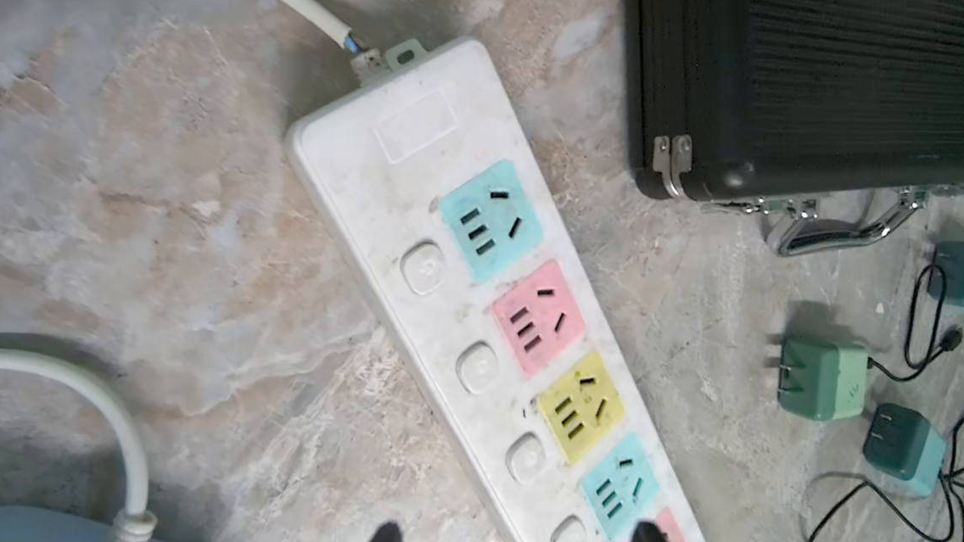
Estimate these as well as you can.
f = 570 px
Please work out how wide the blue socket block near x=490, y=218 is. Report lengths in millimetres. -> 32 millimetres
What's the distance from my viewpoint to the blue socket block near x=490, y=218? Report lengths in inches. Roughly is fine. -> 9 inches
